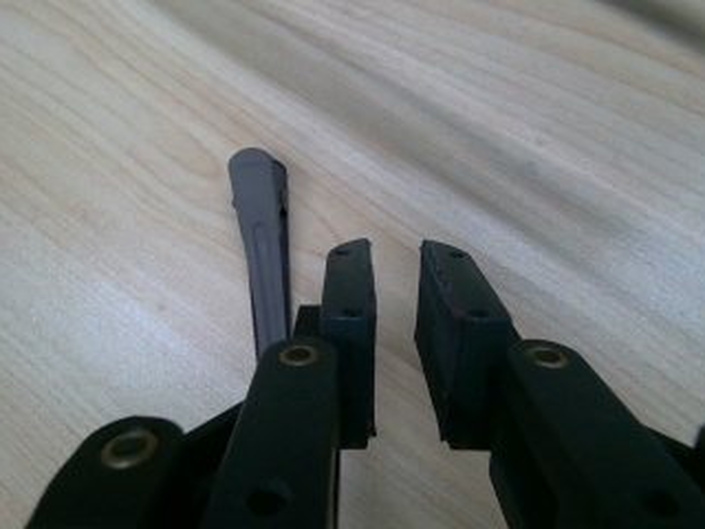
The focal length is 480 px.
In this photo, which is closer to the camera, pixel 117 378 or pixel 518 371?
pixel 518 371

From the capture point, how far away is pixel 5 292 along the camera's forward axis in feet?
0.455

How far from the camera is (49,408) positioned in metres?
0.131

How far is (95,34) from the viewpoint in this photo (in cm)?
15.0

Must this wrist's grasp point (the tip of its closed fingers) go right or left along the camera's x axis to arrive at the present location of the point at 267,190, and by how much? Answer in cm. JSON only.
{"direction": "left", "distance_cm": 3.1}

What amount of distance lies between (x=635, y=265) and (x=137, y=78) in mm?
151

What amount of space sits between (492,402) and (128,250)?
10.8 centimetres

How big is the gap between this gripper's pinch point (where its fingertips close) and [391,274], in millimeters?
15

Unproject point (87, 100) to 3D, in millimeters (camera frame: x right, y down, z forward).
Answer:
(-81, -50, 146)

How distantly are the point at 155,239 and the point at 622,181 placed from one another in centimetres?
12.8

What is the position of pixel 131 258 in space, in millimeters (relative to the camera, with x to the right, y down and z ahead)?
(-63, -2, 136)

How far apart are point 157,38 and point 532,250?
0.418ft

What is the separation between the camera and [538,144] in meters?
0.129

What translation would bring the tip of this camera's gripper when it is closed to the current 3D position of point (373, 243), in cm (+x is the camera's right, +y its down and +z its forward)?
(-0.4, -1.2, 1.7)

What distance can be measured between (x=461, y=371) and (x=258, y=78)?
0.351 ft

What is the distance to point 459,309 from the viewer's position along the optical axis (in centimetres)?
7.5

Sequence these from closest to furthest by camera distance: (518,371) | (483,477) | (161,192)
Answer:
(518,371)
(483,477)
(161,192)

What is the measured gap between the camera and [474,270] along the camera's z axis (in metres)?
0.087

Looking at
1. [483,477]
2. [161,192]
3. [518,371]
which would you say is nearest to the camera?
[518,371]

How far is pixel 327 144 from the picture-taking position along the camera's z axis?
13.5 cm

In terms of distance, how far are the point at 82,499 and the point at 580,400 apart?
0.059 m

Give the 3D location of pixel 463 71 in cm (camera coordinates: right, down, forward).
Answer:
(3.1, -5.4, 13.4)

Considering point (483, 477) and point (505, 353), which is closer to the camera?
point (505, 353)

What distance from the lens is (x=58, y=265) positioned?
0.138 metres

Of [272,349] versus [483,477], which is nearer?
[272,349]

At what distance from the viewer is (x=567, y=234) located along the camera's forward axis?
0.124 metres

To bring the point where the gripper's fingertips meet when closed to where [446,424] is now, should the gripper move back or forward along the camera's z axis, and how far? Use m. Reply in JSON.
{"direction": "back", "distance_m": 0.033}
